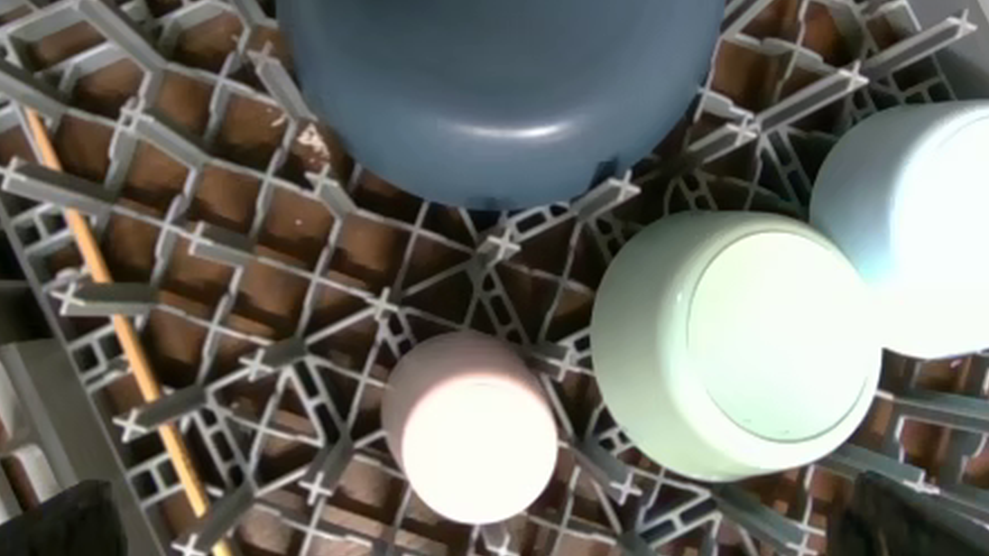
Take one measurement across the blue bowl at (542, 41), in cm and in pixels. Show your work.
Real span ≈ 17.3 cm
Edge pixels: (288, 41), (714, 41)
Span in the image = 714 − 288 = 426 px
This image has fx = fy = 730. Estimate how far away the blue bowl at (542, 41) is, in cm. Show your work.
Depth = focal length × real span / span in the image = 730 × 17.3 / 426 = 29.6 cm
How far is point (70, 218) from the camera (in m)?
0.344
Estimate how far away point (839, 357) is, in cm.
28.2
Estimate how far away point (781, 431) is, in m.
0.272
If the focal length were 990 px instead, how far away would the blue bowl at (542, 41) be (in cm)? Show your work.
Depth = focal length × real span / span in the image = 990 × 17.3 / 426 = 40.2 cm
